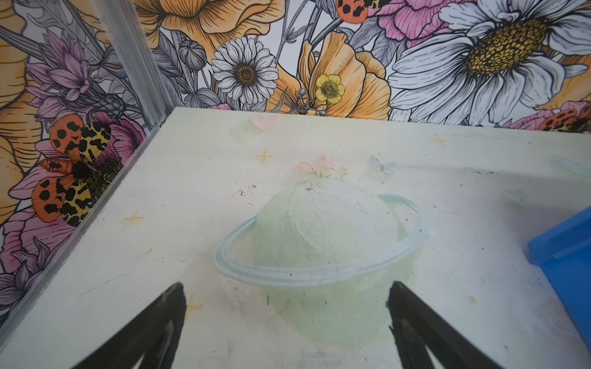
Check whether the distance from the camera to the spot at pixel 517,109 is below 100 centimeters. Answer yes or no.
yes
Check whether the distance from the camera to the spot at pixel 80,333 is below 10 centimeters. Answer yes or no.
no
Check whether the distance from the camera to the spot at pixel 78,116 is below 60 centimeters. Answer yes or no.
yes
